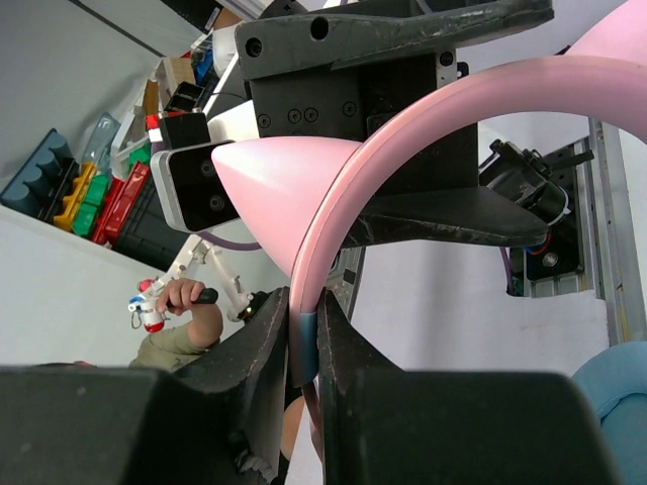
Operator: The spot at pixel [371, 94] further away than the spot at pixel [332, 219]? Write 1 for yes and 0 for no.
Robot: 1
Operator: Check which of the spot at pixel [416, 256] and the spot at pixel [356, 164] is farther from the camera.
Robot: The spot at pixel [416, 256]
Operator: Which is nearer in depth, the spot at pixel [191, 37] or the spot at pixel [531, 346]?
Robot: The spot at pixel [531, 346]
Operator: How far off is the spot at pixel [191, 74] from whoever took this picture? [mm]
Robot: 2562 mm
